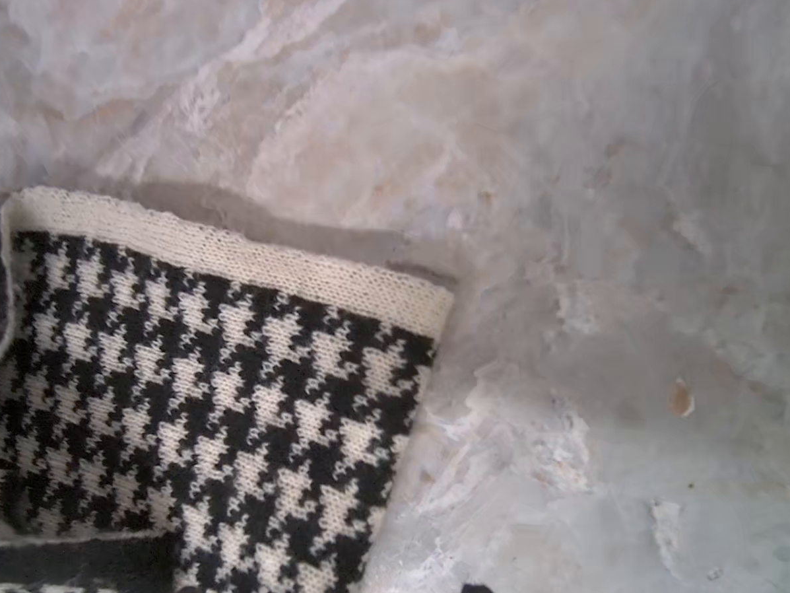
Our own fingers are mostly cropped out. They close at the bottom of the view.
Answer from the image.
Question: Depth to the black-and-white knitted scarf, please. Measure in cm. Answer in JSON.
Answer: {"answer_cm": 20.4}

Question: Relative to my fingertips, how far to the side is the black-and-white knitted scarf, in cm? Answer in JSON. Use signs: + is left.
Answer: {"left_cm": 12.5}

